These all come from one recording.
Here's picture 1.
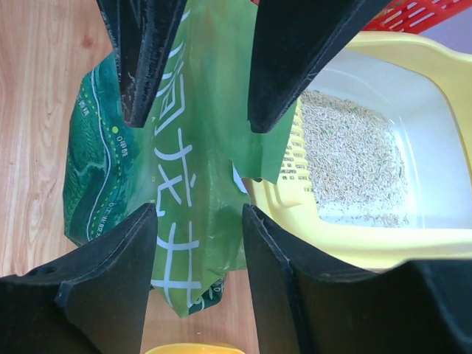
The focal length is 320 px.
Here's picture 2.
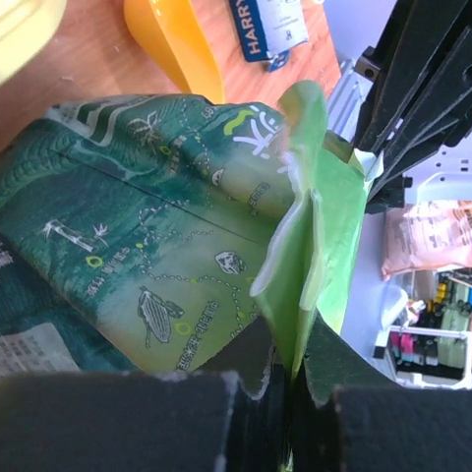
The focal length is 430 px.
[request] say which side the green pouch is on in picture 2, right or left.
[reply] left
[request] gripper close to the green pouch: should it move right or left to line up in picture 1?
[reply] left
